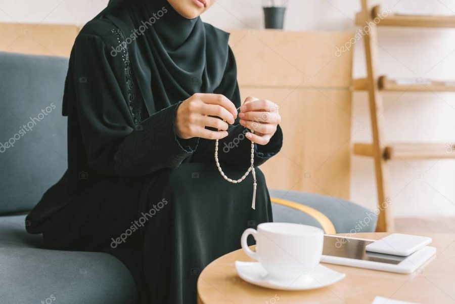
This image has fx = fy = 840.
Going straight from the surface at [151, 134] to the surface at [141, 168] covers 6 centimetres.
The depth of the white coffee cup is 116 centimetres.
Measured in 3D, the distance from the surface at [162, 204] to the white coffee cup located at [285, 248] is 36 centimetres.
